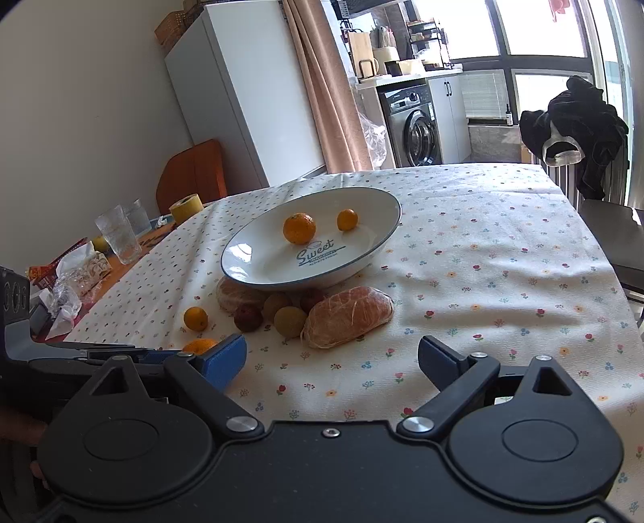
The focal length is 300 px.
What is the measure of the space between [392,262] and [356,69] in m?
1.654

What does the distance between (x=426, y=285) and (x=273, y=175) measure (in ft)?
3.377

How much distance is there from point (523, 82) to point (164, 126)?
2.742 meters

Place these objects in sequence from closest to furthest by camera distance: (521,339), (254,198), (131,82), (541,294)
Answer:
(521,339), (541,294), (254,198), (131,82)

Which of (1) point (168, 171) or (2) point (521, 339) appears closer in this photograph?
(2) point (521, 339)

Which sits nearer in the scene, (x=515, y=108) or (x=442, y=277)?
(x=442, y=277)

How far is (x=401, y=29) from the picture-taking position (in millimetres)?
2115

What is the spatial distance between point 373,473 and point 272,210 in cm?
39.0

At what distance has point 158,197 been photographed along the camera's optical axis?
4.264 feet

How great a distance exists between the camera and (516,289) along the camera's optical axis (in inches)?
8.38

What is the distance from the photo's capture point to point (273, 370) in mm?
217

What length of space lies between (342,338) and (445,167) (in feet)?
1.317

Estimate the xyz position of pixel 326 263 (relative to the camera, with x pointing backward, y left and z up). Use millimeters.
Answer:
(-319, 5, 2)

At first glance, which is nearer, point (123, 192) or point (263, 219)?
point (263, 219)

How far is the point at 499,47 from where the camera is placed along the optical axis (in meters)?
1.748

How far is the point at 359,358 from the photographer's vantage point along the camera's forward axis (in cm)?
21.1

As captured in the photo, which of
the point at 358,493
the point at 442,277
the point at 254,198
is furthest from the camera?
the point at 254,198

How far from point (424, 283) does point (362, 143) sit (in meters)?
1.254

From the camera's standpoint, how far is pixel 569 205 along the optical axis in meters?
0.281

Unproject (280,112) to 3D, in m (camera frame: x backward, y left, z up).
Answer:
(-1.109, 0.208, 0.629)

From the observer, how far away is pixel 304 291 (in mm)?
265

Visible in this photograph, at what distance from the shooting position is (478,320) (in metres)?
0.202

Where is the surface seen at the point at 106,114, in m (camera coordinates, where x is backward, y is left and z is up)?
(-0.996, 1.072, 0.723)
